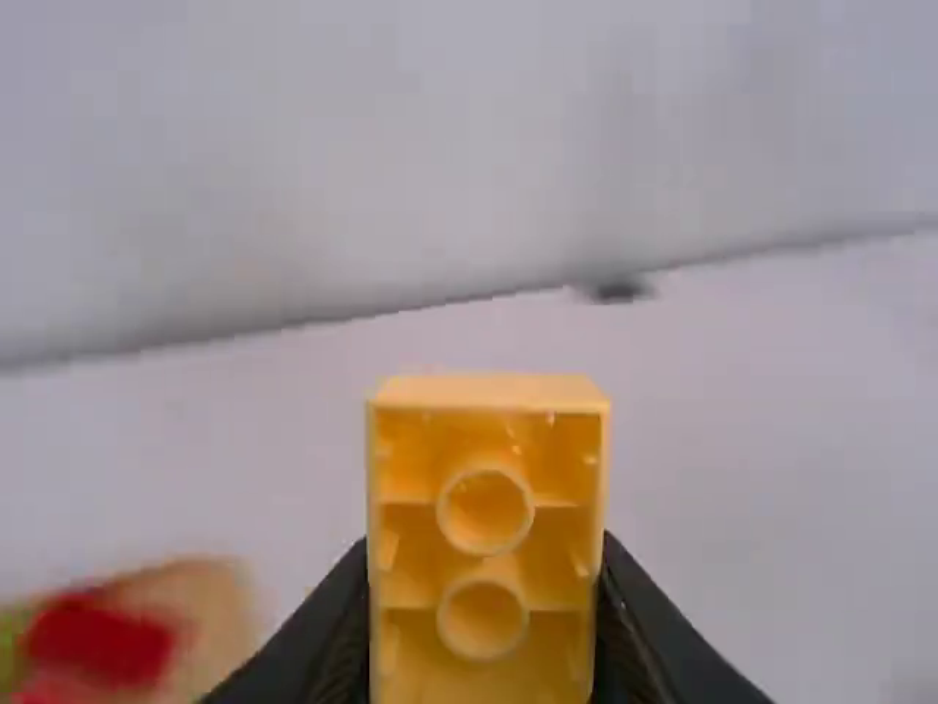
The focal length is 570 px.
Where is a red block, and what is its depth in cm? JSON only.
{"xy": [122, 649], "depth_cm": 27.1}
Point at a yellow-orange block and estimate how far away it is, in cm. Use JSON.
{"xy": [487, 462], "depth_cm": 7.4}
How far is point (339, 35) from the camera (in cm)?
32.8
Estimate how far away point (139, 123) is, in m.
0.322
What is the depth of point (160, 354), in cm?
42.1
